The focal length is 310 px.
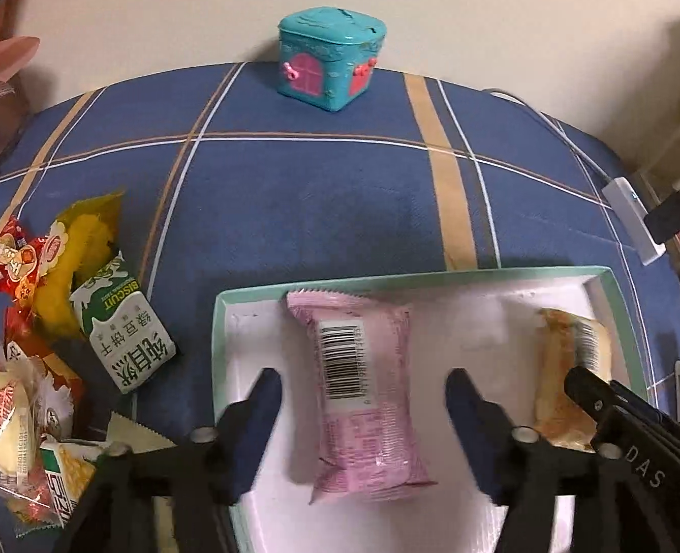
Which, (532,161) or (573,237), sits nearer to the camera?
(573,237)

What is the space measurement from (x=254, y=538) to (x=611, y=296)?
0.302 meters

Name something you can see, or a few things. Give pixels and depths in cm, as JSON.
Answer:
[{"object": "teal toy box", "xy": [331, 58], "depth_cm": 20.5}, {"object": "green biscuit pack", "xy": [124, 330], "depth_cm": 12.9}, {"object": "pink snack packet", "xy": [363, 393], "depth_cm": 12.2}, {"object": "blue plaid cloth", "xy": [311, 188], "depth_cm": 21.0}]

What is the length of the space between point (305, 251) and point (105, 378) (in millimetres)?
147

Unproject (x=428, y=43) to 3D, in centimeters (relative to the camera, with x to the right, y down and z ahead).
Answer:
(9.6, -27.3, 27.9)

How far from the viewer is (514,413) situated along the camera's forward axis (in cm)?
15.8

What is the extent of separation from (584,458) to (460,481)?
0.106m

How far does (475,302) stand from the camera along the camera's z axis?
186 mm

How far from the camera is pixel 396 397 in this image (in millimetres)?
123

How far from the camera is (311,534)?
4.72 inches

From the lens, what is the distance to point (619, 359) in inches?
6.75

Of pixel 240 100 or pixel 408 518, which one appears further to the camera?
pixel 240 100

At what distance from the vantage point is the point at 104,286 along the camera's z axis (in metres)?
0.128

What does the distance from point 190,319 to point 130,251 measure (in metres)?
0.070

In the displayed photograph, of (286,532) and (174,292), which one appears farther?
(174,292)

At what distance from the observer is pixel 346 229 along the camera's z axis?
199 millimetres

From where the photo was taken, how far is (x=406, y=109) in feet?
0.893

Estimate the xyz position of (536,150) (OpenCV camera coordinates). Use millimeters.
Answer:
(218, -147, 283)
